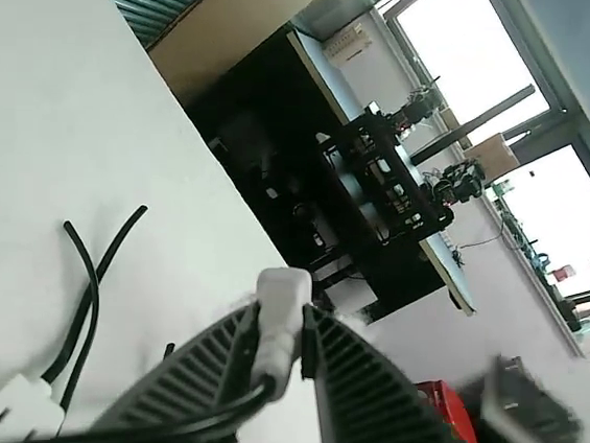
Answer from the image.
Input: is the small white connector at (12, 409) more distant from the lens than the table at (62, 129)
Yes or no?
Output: no
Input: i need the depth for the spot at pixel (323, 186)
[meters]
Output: approx. 1.498 meters
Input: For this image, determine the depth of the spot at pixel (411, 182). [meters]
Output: approx. 1.305 meters
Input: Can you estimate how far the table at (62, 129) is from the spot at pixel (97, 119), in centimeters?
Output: approx. 4.1 centimeters
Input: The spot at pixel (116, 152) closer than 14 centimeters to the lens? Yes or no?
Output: no
